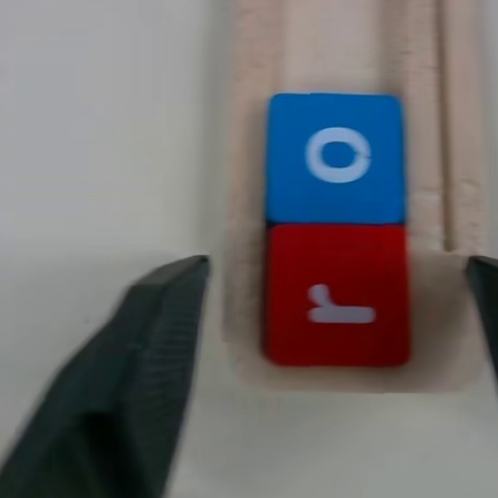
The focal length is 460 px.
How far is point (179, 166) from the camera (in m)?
0.12
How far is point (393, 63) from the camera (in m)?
0.12
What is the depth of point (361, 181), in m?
0.10
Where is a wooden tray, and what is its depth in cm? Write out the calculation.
Location: (329, 23)
Edge pixels: (229, 172), (481, 172)
Apparent size = 481 - 229 = 252 px
Real size: about 6.1 cm
Depth = focal length * real size / apparent size = 460 * 6.1 / 252 = 11.1 cm
